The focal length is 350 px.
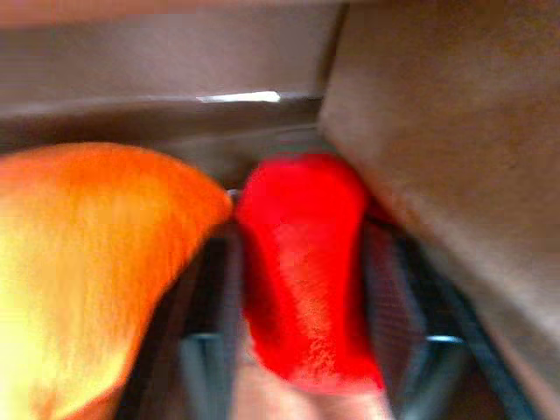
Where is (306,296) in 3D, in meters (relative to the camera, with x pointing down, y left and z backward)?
(0.021, -0.008, -0.081)

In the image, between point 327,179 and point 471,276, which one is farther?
point 327,179

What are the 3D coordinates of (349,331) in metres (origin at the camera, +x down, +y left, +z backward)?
(0.029, -0.018, -0.081)

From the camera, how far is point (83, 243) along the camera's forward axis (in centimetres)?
7.5

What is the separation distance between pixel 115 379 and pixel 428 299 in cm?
6.3

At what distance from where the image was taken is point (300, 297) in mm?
81

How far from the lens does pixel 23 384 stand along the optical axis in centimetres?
7.0

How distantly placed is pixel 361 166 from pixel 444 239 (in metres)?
0.03

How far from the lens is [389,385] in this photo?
0.232 feet

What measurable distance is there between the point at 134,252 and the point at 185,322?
0.02 metres

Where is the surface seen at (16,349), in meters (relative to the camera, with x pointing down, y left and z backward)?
(0.029, 0.052, -0.069)

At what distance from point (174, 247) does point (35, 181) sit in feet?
0.11

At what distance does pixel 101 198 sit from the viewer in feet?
0.26

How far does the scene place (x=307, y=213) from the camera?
3.40 inches

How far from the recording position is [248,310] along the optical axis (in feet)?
0.30

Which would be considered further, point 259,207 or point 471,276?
point 259,207

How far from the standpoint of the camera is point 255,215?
8.9 centimetres

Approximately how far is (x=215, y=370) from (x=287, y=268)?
27mm

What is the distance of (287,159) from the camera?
9.7cm

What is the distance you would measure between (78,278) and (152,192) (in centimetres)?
2.5
